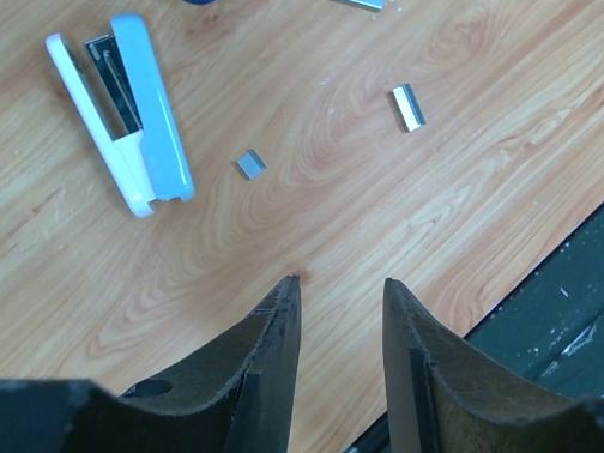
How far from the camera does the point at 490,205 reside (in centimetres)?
35.5

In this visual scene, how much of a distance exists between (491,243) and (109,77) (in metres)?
0.265

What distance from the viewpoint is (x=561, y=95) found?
0.353m

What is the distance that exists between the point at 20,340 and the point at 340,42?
26.4 cm

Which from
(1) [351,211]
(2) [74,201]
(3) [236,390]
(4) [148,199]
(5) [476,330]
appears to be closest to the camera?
(3) [236,390]

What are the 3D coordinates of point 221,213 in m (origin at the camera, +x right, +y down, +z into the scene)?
(-0.049, -0.008, 0.326)

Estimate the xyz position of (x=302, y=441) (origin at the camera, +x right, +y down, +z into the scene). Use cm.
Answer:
(0.1, 14.7, 35.4)

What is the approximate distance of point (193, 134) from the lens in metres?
0.318

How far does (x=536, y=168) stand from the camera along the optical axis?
0.357 meters

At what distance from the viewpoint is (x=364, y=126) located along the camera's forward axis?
0.334 metres

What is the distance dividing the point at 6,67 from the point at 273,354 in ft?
0.926

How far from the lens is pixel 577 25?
0.348 meters

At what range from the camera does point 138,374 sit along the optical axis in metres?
0.331

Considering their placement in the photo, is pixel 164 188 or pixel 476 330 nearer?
pixel 164 188

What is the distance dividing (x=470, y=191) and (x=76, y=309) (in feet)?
0.865

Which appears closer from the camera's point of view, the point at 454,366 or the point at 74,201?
the point at 454,366

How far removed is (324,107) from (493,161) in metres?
0.125

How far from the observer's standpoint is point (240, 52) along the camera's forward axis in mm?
316

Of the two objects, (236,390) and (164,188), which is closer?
(236,390)

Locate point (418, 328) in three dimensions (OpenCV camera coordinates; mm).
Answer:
(23, 20, 101)

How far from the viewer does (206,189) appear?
32.3 centimetres

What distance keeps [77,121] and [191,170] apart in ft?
0.224

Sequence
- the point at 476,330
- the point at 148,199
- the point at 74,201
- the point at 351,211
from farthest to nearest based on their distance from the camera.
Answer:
the point at 476,330 → the point at 351,211 → the point at 74,201 → the point at 148,199
